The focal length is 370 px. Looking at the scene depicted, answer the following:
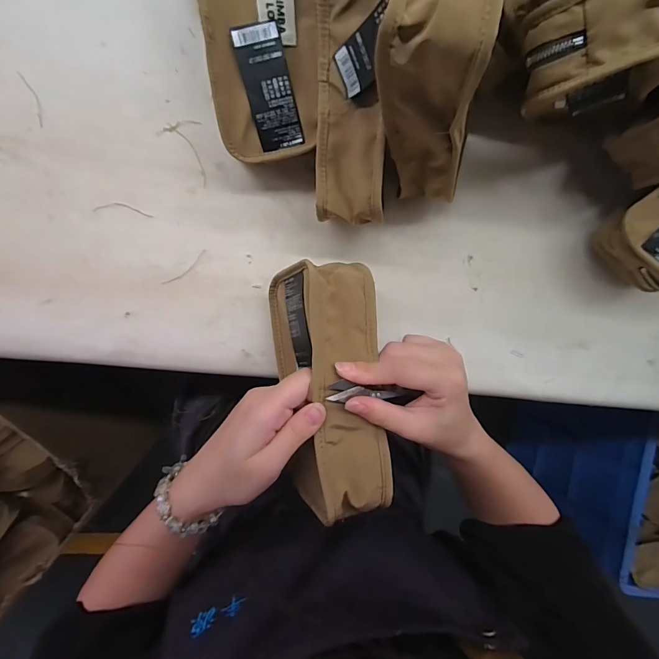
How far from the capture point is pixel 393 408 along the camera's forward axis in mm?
256

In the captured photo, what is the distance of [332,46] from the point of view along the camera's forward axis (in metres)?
0.249

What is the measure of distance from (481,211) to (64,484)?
93.9 centimetres

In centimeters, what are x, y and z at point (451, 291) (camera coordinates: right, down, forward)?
(12.4, -3.8, 37.4)

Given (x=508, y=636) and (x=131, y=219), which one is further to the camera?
(x=131, y=219)

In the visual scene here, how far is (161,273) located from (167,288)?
0.014m

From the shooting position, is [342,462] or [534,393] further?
[534,393]

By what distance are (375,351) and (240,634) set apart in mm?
210

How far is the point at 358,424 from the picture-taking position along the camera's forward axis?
26.4 cm

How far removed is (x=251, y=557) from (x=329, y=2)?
426mm

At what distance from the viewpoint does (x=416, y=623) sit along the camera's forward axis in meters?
0.227

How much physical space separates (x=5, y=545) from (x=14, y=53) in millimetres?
850

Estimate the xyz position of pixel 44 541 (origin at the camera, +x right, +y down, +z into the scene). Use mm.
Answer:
(-558, 414, 717)

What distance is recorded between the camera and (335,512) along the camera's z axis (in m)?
0.252

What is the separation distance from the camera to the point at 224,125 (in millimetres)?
282

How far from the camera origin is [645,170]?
12.38 inches

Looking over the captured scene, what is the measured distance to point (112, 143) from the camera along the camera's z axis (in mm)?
324

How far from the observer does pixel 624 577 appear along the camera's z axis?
0.791 metres

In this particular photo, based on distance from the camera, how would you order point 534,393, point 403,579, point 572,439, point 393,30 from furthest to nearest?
1. point 572,439
2. point 534,393
3. point 403,579
4. point 393,30

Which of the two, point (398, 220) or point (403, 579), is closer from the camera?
point (403, 579)

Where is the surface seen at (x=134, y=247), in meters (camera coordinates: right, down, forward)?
(-0.176, -0.074, 0.330)

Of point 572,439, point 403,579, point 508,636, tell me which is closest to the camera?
point 508,636

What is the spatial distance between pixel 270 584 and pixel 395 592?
95 millimetres
